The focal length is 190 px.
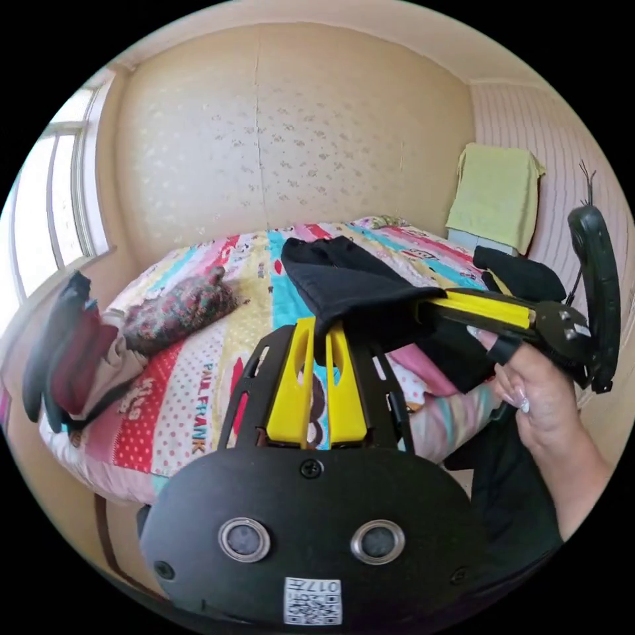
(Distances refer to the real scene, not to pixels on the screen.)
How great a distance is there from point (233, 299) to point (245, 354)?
0.260m

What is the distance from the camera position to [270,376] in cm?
8.2

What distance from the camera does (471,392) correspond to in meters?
0.314

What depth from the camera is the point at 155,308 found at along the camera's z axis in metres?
0.520

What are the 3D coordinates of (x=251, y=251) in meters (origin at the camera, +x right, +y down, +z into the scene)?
(-0.451, -0.477, 1.093)

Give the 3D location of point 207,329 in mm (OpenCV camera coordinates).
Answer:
(-358, 10, 525)

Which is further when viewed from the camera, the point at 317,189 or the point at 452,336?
the point at 317,189

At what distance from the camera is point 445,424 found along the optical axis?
0.282m

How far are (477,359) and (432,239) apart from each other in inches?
55.33

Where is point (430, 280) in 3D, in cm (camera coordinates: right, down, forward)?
(48.5, -20.5, 73.4)

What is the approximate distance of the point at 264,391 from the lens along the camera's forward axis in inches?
2.95

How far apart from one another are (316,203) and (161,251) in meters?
1.696

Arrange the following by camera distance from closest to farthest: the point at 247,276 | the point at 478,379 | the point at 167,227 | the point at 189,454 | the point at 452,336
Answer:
the point at 189,454, the point at 478,379, the point at 452,336, the point at 247,276, the point at 167,227

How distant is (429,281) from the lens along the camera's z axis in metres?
0.722

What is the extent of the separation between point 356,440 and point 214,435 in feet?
1.088

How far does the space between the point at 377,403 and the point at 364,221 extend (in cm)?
192.5

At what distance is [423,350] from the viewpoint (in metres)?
0.416

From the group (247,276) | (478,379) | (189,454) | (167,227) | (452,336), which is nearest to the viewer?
(189,454)

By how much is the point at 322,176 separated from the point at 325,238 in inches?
30.31

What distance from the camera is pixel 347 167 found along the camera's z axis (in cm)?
143.6

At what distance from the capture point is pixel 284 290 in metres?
0.687

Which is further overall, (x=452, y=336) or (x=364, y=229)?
(x=364, y=229)

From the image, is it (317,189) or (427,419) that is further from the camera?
(317,189)
